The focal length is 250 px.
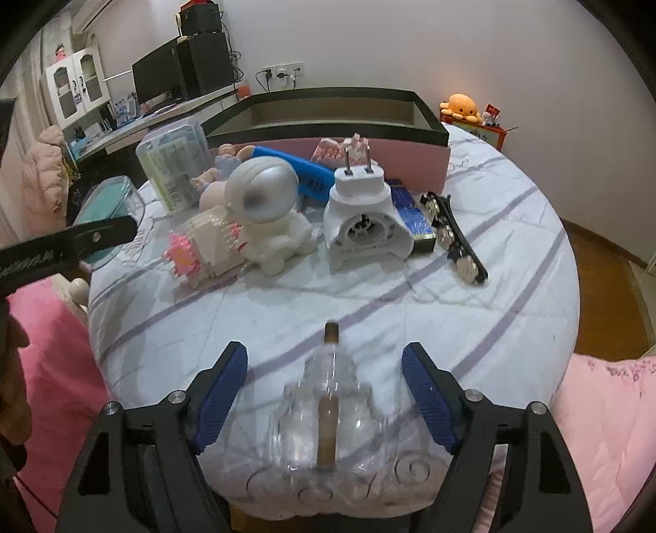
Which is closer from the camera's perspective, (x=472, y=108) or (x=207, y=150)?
(x=207, y=150)

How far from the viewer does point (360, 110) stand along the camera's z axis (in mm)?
344

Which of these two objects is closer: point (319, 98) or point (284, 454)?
point (284, 454)

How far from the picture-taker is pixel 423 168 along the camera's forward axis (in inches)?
7.54

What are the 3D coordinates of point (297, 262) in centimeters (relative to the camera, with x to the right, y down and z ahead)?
(-1.7, -1.2, 16.3)

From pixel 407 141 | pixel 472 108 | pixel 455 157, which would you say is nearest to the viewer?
pixel 407 141

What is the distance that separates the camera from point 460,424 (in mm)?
60

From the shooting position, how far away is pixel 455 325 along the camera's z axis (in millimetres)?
125

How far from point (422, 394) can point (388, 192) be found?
0.110m

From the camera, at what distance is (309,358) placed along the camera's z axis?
12.1 centimetres

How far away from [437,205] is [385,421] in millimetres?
153

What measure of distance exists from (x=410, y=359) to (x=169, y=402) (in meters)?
0.096

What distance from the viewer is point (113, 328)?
13.9 cm

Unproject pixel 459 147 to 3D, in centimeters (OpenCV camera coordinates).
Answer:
(18.6, -18.3, 27.4)

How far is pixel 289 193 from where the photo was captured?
0.143 metres

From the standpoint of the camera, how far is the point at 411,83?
952 mm

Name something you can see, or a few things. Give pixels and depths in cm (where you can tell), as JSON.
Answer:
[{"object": "black hair clip", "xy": [455, 238], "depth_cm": 15.3}, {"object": "pink-white block model", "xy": [205, 250], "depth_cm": 14.8}, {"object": "brown wick", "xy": [328, 418]}]

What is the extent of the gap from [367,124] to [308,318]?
6.19 inches
